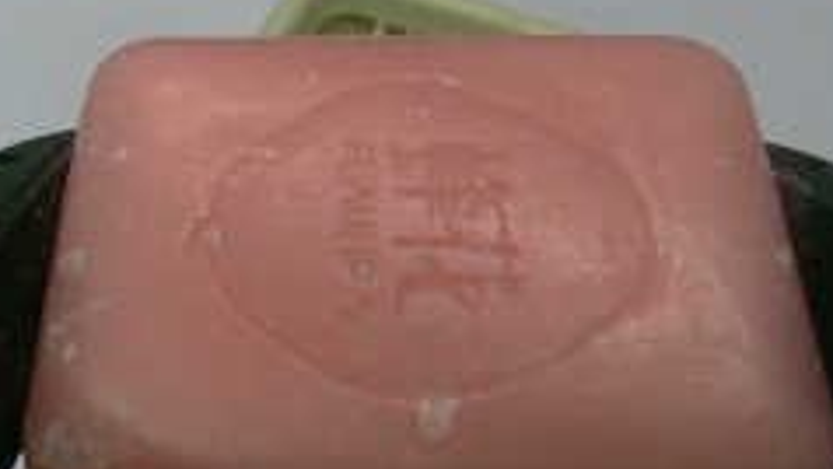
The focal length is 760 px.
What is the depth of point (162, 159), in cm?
8.0
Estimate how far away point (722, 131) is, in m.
0.080
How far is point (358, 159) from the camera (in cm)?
7.8
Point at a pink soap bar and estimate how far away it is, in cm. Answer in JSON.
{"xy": [425, 309], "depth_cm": 7.1}
